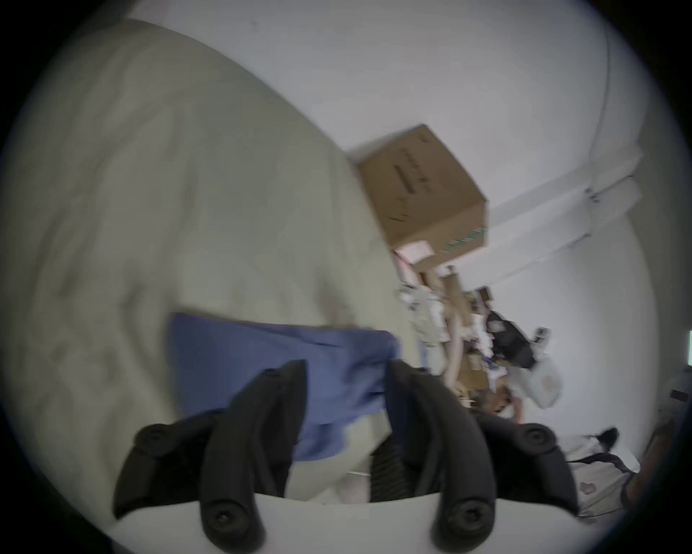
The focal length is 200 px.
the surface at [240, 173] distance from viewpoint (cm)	29.5
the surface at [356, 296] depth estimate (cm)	45.7
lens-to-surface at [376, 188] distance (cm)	102.9
